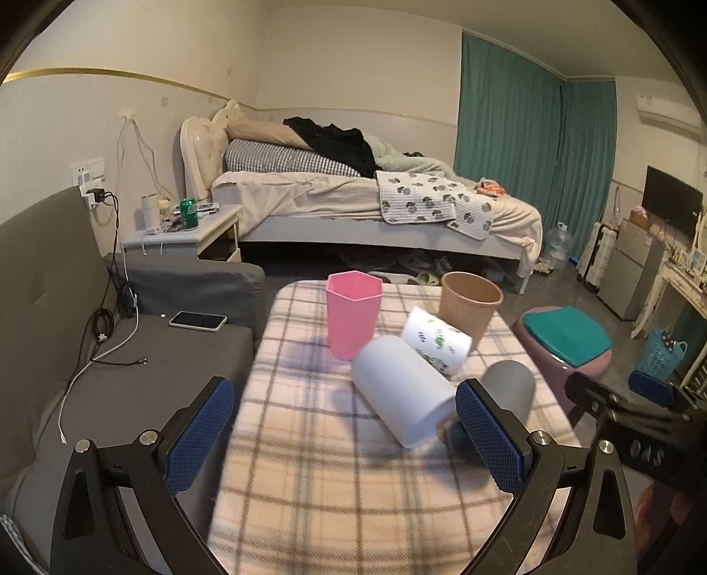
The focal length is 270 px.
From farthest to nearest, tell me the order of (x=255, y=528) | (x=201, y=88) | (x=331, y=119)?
1. (x=331, y=119)
2. (x=201, y=88)
3. (x=255, y=528)

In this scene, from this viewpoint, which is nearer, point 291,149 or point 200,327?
point 200,327

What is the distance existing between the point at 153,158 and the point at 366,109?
6.989 ft

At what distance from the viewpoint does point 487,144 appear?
7.735 feet

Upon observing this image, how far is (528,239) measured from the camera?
1354 mm

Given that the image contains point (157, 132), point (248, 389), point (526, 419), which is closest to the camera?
point (526, 419)

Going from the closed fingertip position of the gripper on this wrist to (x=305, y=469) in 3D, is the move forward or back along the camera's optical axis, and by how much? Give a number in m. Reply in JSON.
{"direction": "forward", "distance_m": 0.075}

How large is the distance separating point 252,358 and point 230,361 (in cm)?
9.7

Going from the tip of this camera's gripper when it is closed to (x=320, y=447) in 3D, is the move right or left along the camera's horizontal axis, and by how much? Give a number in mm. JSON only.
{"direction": "left", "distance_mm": 21}

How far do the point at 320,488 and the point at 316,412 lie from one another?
0.275 ft

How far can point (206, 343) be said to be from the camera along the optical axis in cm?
61.1

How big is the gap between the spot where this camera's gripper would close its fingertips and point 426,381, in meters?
0.117

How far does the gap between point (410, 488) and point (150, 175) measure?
1367 millimetres

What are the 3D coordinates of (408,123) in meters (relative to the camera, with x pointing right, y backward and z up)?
(0.661, -2.275, 1.821)

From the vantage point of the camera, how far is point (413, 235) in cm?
137.0

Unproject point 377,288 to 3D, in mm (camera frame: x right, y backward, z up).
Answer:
(39, -309, 17)

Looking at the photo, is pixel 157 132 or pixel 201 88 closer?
pixel 157 132

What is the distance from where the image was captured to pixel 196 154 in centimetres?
109.4

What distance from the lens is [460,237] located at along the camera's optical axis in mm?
1373

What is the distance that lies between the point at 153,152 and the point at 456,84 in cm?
286.6

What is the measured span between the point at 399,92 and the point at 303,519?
3052 mm

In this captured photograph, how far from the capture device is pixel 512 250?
55.04 inches

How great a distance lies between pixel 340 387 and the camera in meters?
0.294

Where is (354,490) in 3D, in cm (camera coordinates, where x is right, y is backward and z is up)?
(1.0, -19.1, -15.8)

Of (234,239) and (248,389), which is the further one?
(234,239)

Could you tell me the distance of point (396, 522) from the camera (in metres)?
0.165

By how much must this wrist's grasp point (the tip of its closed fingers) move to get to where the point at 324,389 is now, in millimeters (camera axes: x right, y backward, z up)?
(-20, -159, -60)
